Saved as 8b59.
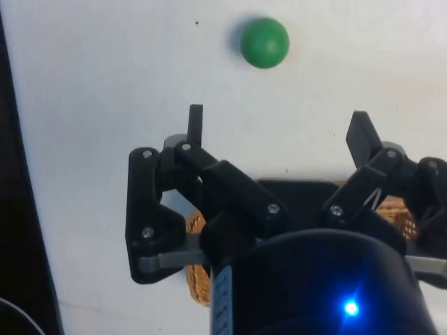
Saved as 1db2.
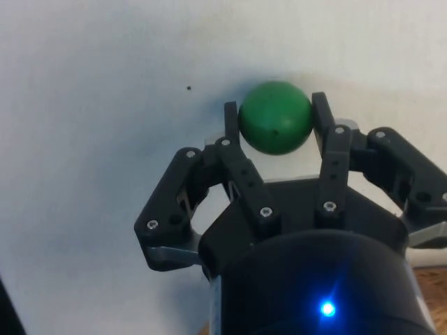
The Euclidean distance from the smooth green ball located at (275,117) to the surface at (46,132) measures 7 in.
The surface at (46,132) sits 12 in from the camera.
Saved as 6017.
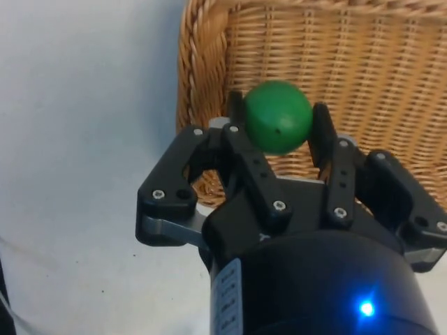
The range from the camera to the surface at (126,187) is 17 in.
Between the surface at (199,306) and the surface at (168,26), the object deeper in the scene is the surface at (199,306).
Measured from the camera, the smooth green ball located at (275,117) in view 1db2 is 8 in away.
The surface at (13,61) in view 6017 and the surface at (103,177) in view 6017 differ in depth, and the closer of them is the surface at (13,61) in view 6017.
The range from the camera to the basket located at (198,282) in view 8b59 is 21 in.
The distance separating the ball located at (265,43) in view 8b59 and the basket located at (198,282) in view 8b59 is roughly 12 in.
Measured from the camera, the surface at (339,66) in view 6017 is 13 in away.
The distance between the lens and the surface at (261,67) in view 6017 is 13 in.
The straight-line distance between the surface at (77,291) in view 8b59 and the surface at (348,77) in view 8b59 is 19 in.
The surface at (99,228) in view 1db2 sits 14 in from the camera.
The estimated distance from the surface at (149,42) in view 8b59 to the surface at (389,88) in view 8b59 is 10 in.
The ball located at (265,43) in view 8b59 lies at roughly 14 in from the camera.
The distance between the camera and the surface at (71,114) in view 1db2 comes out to 11 in.
